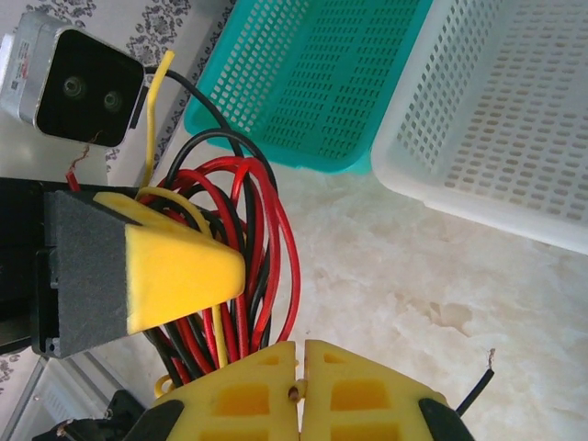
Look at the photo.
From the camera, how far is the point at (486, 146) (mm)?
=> 372
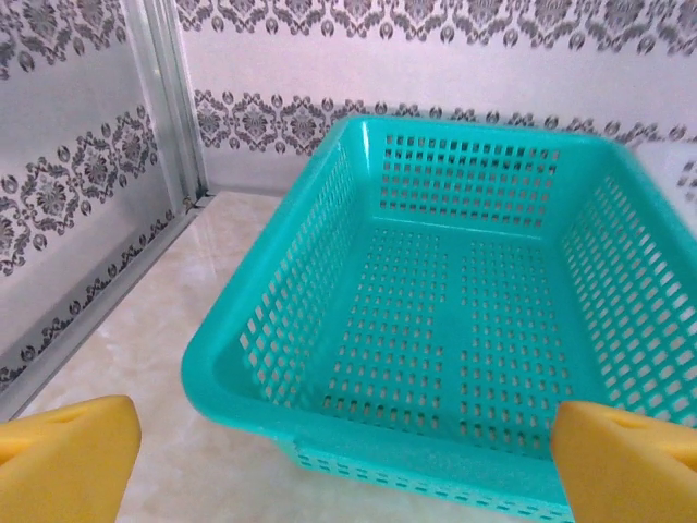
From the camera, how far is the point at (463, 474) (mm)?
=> 149
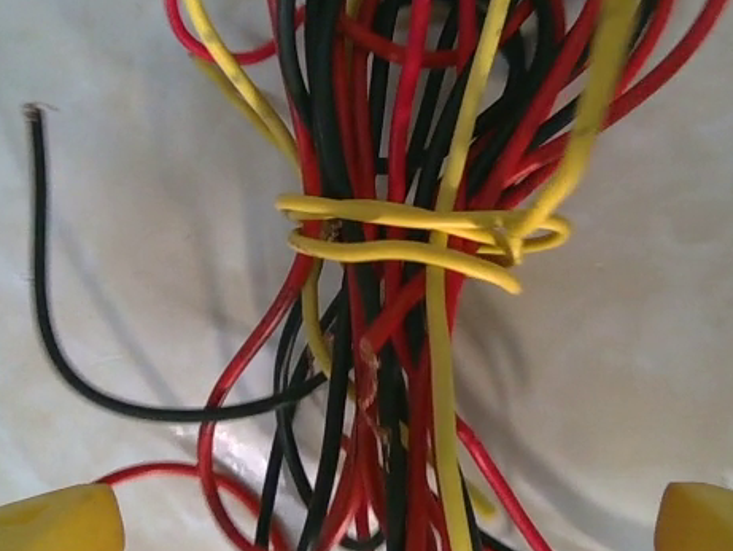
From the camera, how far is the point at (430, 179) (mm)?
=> 113
